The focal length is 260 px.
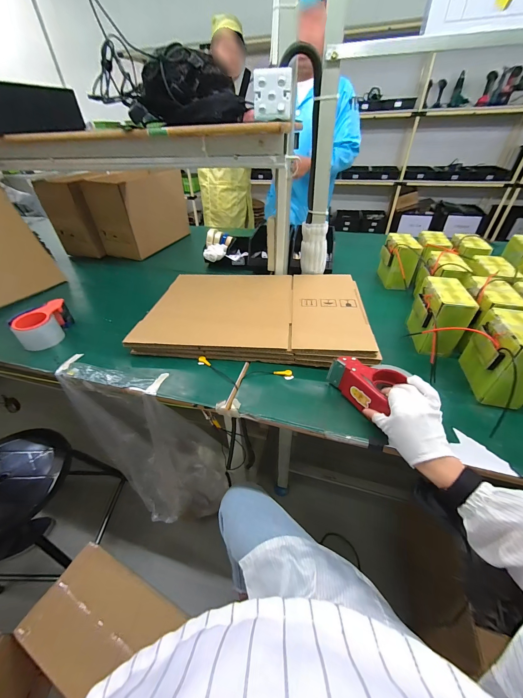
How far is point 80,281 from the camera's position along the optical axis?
1192 millimetres

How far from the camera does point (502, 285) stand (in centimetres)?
64.2

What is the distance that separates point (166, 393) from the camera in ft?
1.841

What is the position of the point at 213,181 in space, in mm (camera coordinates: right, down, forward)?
(-309, -1073, 1691)

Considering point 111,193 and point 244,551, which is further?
point 111,193

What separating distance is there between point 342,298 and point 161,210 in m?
0.986

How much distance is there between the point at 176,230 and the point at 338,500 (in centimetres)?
145.8

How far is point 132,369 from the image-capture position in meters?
0.639

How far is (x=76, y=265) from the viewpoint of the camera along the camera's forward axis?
1249 millimetres

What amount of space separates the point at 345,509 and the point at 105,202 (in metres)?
1.562

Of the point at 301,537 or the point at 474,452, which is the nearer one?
the point at 474,452

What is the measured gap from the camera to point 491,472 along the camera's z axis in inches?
17.63

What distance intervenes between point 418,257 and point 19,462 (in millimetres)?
1385

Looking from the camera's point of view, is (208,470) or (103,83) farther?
(208,470)

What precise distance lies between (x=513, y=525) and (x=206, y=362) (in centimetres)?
57.3

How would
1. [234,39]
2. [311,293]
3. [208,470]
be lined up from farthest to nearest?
[234,39] > [208,470] > [311,293]

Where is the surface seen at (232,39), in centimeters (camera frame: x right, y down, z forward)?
(-15.4, -163.4, 139.1)

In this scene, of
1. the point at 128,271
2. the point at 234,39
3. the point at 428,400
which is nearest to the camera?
the point at 428,400

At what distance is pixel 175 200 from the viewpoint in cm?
130.3

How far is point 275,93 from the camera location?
605 millimetres

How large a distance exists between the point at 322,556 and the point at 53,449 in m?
0.842

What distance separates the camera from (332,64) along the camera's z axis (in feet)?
1.992

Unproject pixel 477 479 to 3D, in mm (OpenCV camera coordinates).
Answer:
(309, 186, 376)
